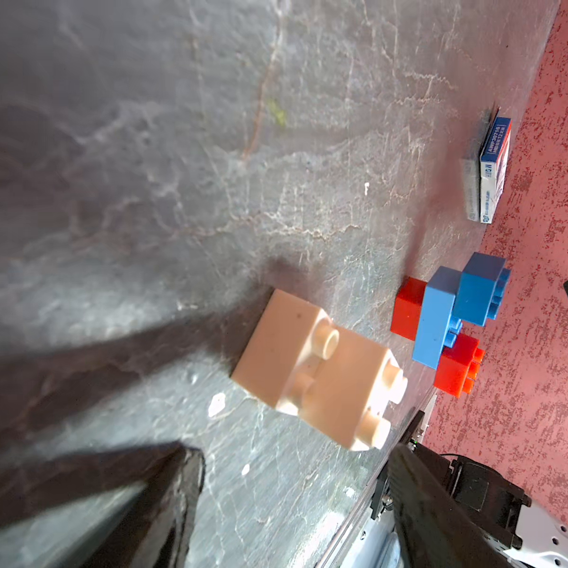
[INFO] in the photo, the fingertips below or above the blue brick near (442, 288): below
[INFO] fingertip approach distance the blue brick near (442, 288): 125 millimeters
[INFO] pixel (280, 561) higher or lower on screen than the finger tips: lower
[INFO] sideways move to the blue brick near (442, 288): right: 99 millimeters
